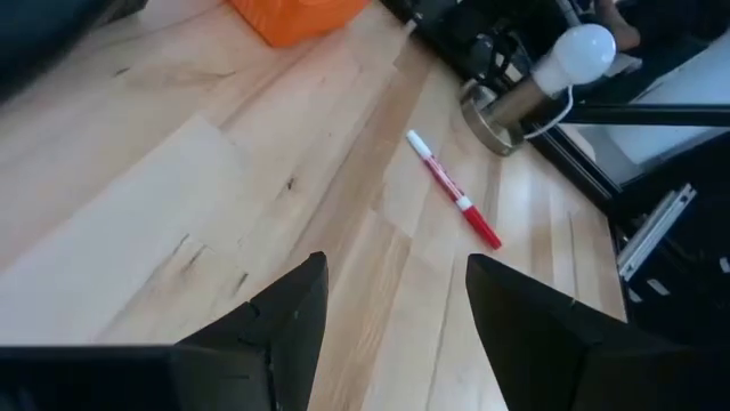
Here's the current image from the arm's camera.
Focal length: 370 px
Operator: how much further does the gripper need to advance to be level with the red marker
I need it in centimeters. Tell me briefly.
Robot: 22.5 cm.
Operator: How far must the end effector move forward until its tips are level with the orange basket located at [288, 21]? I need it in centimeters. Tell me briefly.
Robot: 20.5 cm more.
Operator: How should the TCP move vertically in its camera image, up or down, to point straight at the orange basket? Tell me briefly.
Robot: Should be up.
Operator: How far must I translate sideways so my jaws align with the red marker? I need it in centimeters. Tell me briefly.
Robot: My estimate is 8.4 cm to the right.
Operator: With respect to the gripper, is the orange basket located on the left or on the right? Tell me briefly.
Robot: Left, that's it.
